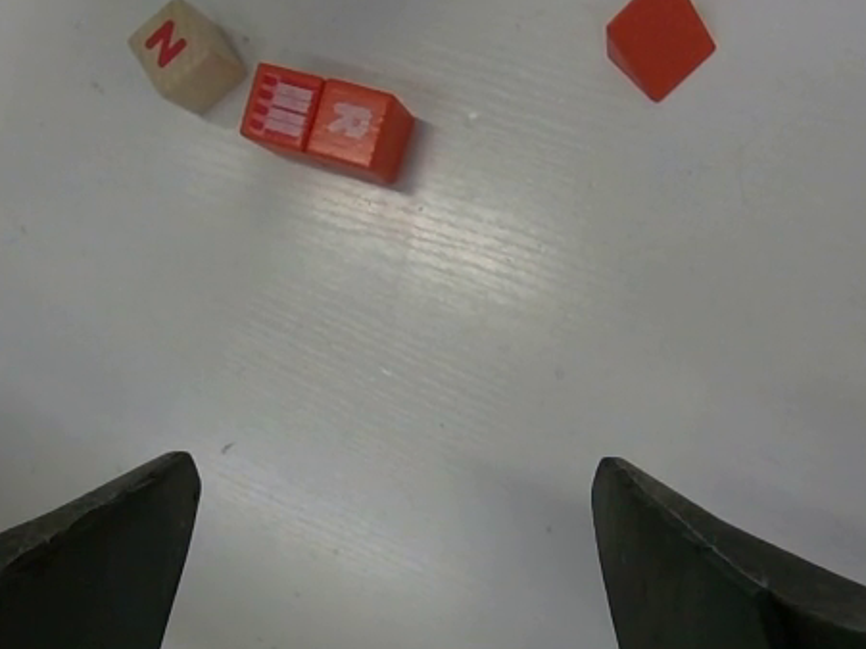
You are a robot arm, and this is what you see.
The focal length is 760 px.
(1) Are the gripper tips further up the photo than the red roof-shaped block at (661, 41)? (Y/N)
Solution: N
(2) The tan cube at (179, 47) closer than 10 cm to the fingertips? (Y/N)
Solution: N
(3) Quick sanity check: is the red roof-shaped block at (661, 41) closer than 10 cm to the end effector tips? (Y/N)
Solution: N
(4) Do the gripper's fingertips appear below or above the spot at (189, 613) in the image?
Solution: above
